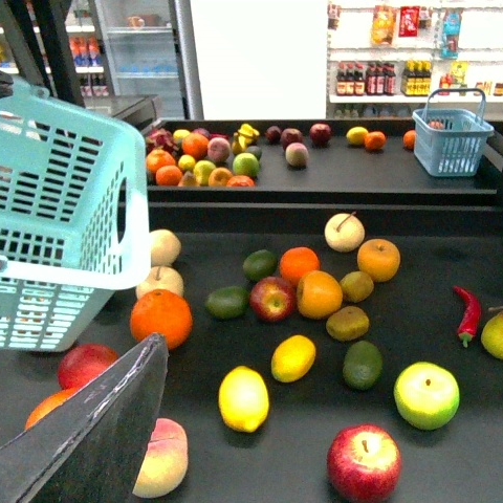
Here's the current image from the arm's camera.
Lining up the fingers on the red apple means moving them 0.063 m right and 0.349 m down.
The axial distance from the jaws to the red apple is 0.202 m.
